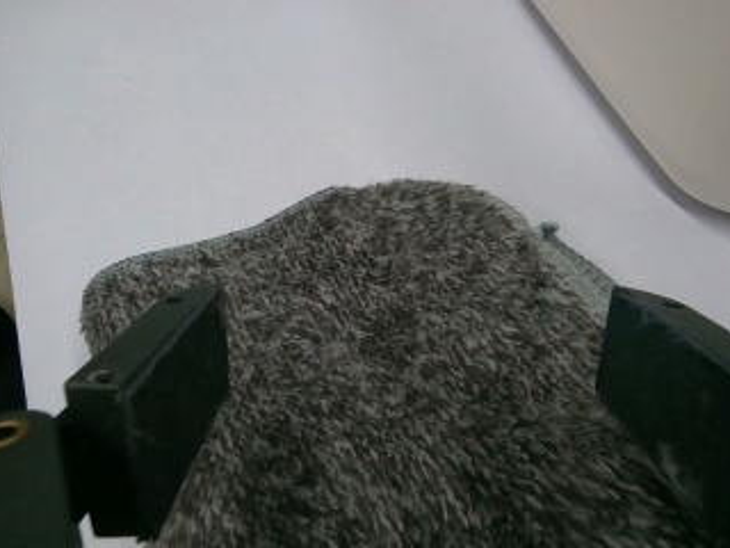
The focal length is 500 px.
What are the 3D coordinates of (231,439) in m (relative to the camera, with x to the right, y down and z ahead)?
(-0.032, 0.039, 0.118)

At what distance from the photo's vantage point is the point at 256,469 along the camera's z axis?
113mm

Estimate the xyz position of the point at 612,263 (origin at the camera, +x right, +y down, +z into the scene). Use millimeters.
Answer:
(87, -4, 173)

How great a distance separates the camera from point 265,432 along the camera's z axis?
0.119m

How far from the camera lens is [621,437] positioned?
0.359 ft

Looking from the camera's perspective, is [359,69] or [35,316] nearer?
[35,316]

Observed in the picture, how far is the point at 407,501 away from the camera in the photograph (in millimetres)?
108

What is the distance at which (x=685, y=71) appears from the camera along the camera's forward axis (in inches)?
9.04

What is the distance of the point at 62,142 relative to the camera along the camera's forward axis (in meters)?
0.224

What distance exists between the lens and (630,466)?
0.348 feet

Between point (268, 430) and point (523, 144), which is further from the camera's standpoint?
point (523, 144)

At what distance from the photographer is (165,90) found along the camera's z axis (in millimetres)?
246

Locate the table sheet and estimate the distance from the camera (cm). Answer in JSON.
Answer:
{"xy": [224, 126], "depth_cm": 22.7}

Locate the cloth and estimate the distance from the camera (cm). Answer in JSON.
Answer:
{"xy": [407, 377], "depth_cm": 13.1}

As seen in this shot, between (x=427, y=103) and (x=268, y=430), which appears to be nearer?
(x=268, y=430)

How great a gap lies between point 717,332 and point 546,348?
5.8 cm

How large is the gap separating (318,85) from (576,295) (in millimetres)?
165

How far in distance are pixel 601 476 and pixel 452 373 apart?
4.1 centimetres

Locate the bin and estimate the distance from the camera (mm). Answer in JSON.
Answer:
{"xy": [724, 92], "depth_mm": 220}

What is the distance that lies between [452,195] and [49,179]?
0.559ft
